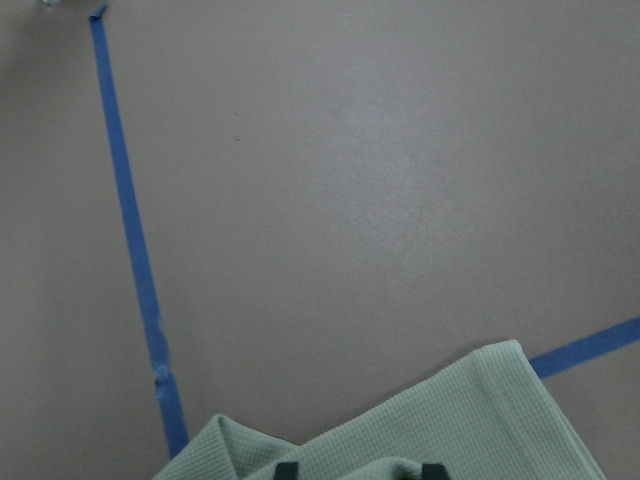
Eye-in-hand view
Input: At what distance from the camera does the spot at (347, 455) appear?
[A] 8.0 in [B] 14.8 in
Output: A
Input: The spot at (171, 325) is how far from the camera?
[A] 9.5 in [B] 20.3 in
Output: A
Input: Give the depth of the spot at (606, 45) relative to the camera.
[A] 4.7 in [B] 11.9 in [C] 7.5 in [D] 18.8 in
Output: B
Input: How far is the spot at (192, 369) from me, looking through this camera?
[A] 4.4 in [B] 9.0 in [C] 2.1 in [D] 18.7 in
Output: B
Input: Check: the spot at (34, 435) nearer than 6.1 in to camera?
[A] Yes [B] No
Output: B
